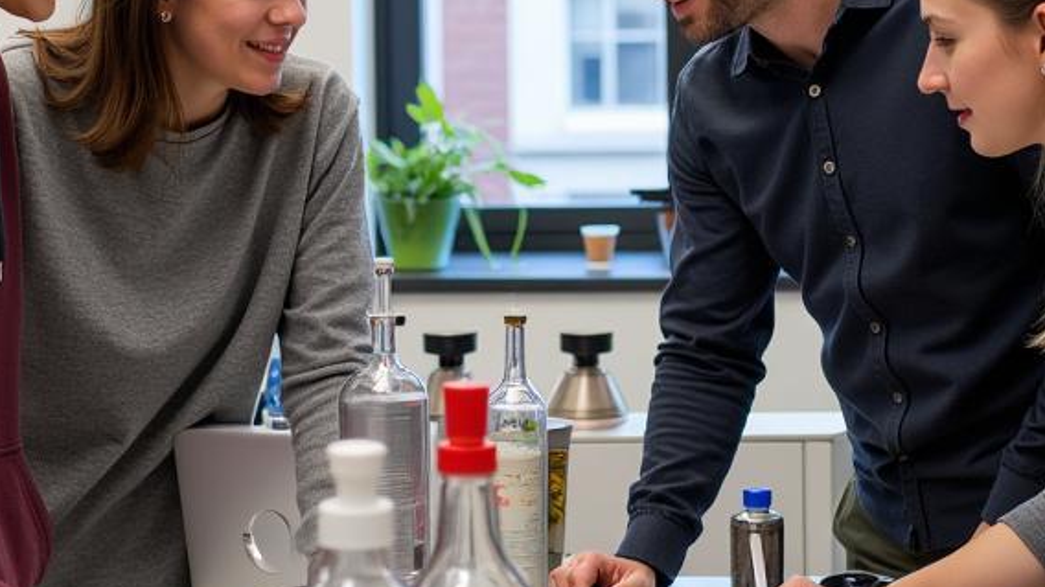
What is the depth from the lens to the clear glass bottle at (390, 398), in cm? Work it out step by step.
Opposite edges: (390, 261), (399, 569)
True size parallel to the image plane ≈ 29.0 cm
Apparent size = √((399 − 390)² + (569 − 261)²) = 308 px
Focal length ≈ 1990 px
Depth = focal length × true size / apparent size = 1990 × 29.0 / 308 = 187.4 cm
